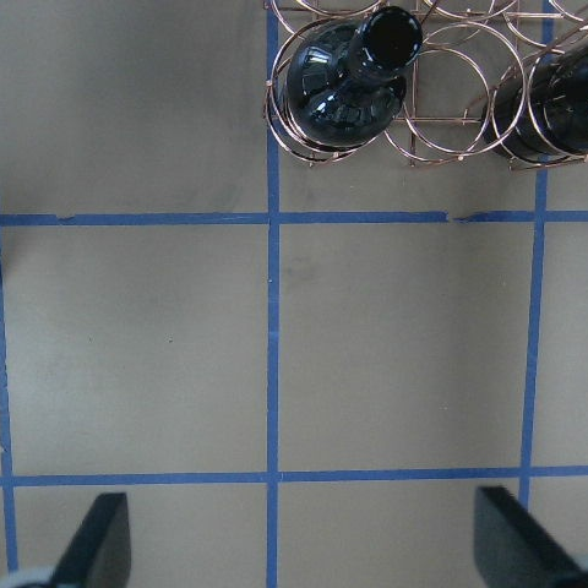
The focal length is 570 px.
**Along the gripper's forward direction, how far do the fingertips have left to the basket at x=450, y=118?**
347 mm

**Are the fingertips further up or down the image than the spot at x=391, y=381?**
Down

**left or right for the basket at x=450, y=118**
Right

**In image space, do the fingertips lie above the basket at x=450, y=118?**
No

